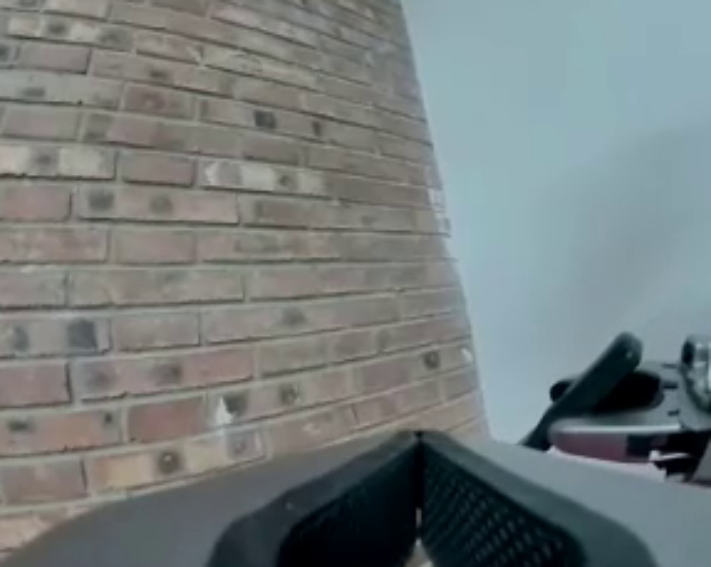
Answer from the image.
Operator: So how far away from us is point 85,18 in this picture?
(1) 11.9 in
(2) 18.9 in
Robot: (2)
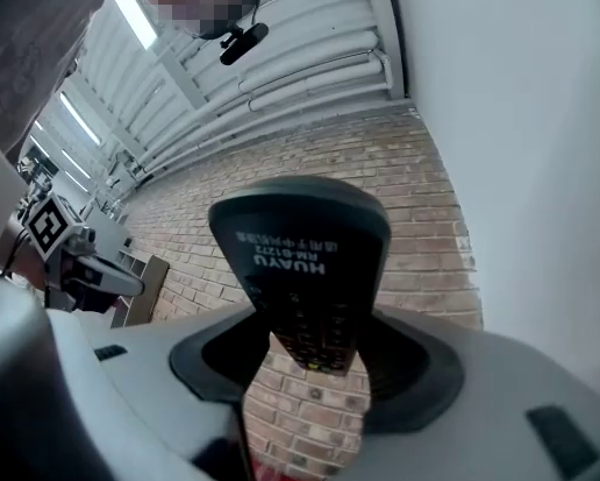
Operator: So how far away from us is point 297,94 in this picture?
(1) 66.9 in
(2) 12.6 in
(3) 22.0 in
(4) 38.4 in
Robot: (4)
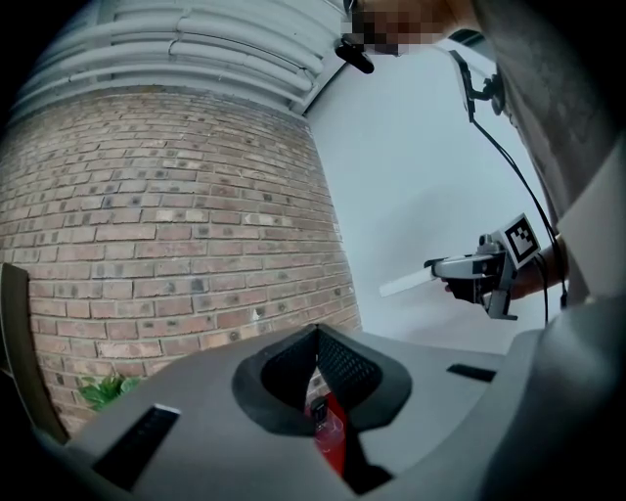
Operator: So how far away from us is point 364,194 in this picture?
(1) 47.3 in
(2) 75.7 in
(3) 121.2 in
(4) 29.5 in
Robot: (4)
